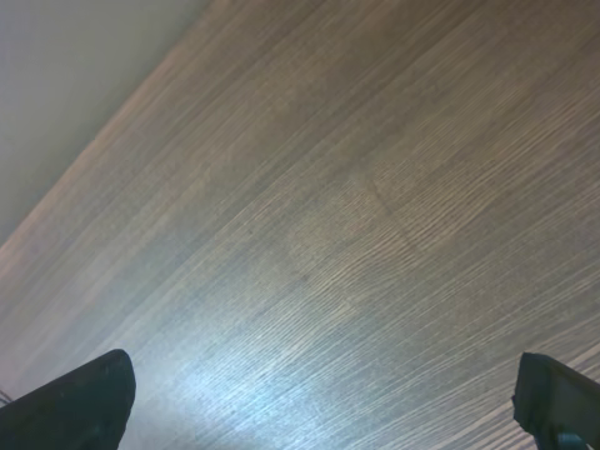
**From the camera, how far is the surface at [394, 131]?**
354mm

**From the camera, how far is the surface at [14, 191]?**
568mm

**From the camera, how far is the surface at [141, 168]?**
496mm

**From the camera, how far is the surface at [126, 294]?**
477mm

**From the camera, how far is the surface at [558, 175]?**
288mm

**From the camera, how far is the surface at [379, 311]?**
337mm

